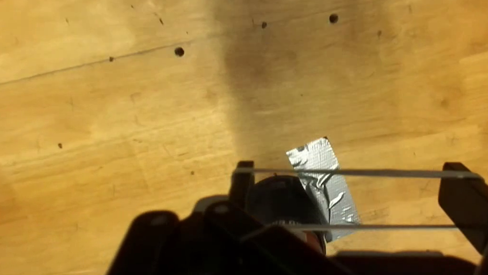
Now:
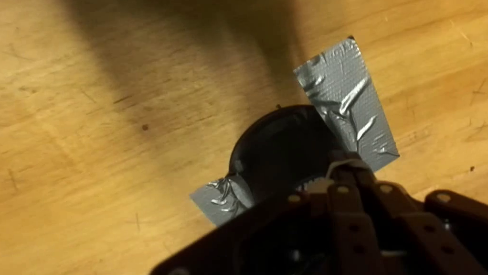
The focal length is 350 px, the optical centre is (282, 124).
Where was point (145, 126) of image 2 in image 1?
[192, 172]
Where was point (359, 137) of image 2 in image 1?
[331, 206]
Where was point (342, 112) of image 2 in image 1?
[318, 185]
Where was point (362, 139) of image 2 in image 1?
[333, 208]
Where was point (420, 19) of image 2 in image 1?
[374, 132]
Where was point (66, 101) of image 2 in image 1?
[154, 150]
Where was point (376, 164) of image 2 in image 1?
[344, 230]
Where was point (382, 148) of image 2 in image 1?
[349, 218]
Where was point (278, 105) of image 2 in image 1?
[275, 173]
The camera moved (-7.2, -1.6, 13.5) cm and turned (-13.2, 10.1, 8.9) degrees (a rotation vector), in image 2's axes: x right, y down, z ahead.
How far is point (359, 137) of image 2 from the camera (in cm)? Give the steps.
Match in image 1: (331, 206)
Lens distortion: small
Without the rotation = (331, 206) rotated by (13.2, -10.1, -8.9) degrees = (274, 120)
Shift in x = 274 - 359 = -85 px
Pixels from centre = 274 - 282 = -8 px
Depth = (focal length * move right - pixels from centre * move ahead) / shift = (350 * (-7.2) - (-8) * 13.5) / (-85) = (-2520 - (-108)) / (-85) = -2412 / (-85) = 28.4 cm
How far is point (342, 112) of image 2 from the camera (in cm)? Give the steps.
Match in image 1: (318, 185)
Lens distortion: small
Without the rotation = (318, 185) rotated by (13.2, -10.1, -8.9) degrees = (259, 102)
Shift in x = 259 - 342 = -83 px
Pixels from centre = 259 - 282 = -23 px
Depth = (focal length * move right - pixels from centre * move ahead) / shift = (350 * (-7.2) - (-23) * 13.5) / (-83) = (-2520 - (-310.5)) / (-83) = -2209.5 / (-83) = 26.6 cm
